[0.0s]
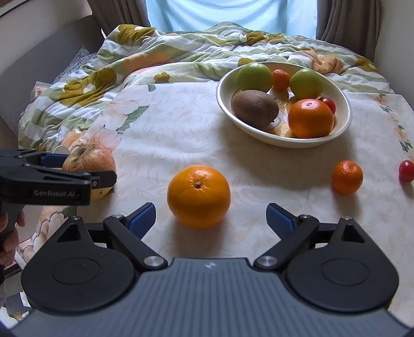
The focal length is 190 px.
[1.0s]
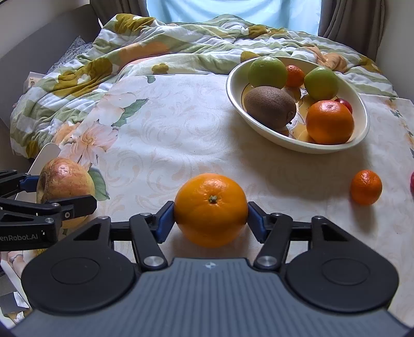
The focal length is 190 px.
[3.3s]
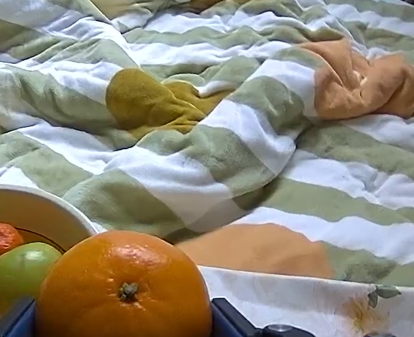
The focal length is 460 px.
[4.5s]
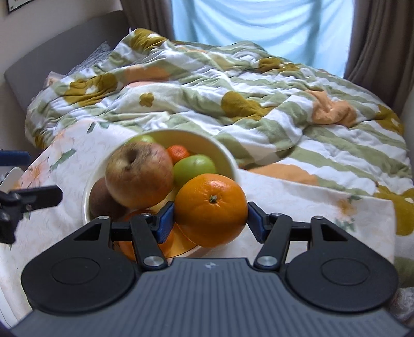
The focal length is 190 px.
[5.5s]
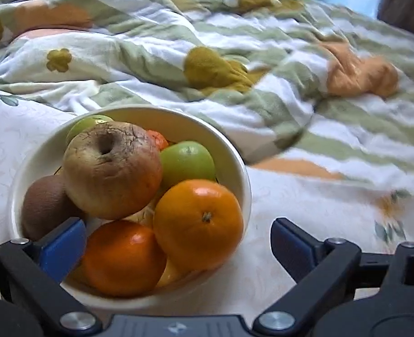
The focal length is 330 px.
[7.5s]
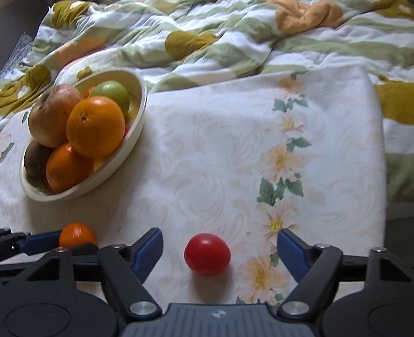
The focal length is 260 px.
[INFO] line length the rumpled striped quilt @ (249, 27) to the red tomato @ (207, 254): 58 cm
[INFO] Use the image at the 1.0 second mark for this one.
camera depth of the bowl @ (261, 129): 18 cm
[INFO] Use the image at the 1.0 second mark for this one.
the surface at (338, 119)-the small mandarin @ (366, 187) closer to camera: the small mandarin @ (366, 187)
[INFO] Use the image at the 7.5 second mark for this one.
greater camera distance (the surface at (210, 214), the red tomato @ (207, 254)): the surface at (210, 214)
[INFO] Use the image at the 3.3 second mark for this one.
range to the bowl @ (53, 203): 29 cm
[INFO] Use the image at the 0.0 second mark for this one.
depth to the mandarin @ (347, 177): 16 cm
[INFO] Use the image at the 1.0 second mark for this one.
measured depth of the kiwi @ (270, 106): 18 cm
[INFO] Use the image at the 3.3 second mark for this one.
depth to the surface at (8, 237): 27 cm
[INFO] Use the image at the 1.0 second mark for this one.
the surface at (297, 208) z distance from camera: 16 cm
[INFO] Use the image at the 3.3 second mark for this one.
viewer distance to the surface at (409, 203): 56 cm
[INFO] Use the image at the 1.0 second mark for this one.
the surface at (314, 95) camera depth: 22 cm
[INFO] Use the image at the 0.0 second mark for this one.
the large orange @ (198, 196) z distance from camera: 15 cm
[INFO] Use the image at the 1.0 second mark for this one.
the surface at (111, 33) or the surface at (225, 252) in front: the surface at (225, 252)
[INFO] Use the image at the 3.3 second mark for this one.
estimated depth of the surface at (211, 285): 30 cm
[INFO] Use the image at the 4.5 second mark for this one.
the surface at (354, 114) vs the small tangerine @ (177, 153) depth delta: 32 cm
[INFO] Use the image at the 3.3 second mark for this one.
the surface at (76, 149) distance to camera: 64 cm
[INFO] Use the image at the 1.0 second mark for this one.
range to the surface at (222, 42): 71 cm
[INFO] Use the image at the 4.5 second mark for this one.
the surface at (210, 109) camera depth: 63 cm
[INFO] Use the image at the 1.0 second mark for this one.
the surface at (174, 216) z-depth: 12 cm
